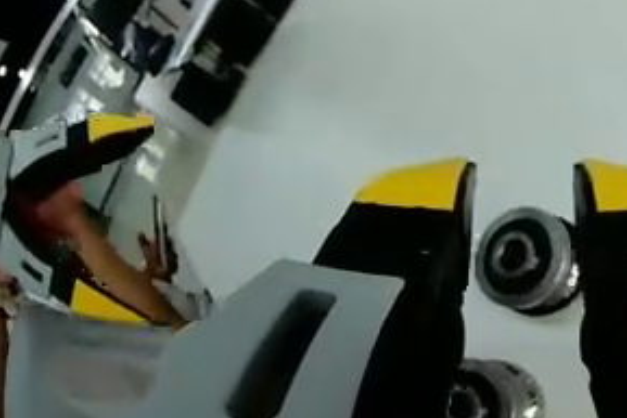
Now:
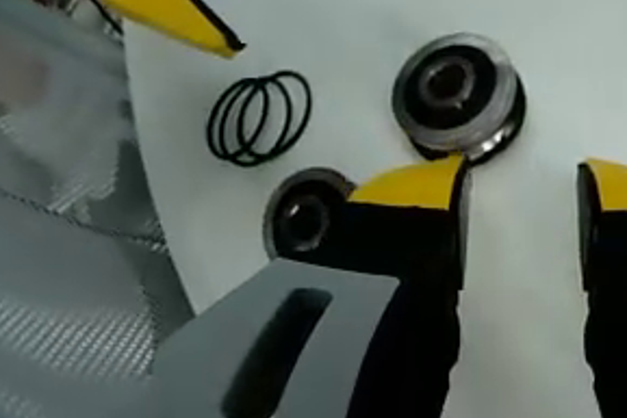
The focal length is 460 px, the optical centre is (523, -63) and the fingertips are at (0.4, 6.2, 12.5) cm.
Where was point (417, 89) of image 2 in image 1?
[492, 267]
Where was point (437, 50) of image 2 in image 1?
[496, 230]
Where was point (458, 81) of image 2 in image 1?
[521, 252]
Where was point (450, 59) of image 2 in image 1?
[509, 232]
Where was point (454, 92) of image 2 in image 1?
[521, 262]
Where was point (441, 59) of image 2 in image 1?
[502, 235]
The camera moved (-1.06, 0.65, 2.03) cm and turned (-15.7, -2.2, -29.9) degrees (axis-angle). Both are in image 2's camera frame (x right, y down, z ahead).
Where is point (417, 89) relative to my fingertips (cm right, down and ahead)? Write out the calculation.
Same point in image 1: (492, 267)
Lens distortion: too large to triangulate
Estimated depth ≈ 13.9 cm
Right of the camera ≈ -3.4 cm
Down from the camera ≈ 4.9 cm
From the fingertips = (right, down, depth) − fingertips = (-3.4, 4.9, 13.9) − (0.4, 6.2, 12.5) = (-3.8, -1.3, 1.4) cm
Between the fingers? maybe
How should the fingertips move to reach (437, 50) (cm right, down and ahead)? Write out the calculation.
Same point in image 1: (496, 230)
Lens distortion: too large to triangulate
Estimated depth ≈ 14.9 cm
Right of the camera ≈ -2.9 cm
Down from the camera ≈ 3.8 cm
From the fingertips = (right, down, depth) − fingertips = (-2.9, 3.8, 14.9) − (0.4, 6.2, 12.5) = (-3.3, -2.4, 2.4) cm
Between the fingers? no
